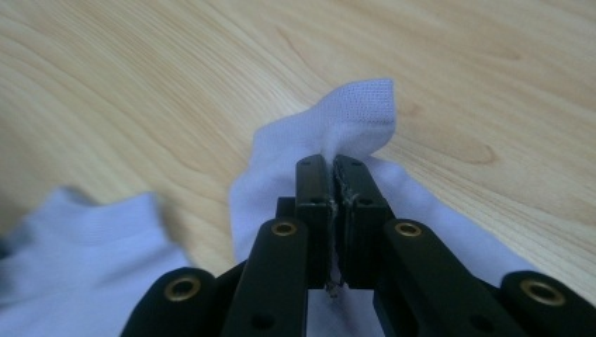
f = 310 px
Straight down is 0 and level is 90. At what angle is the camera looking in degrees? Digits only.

23

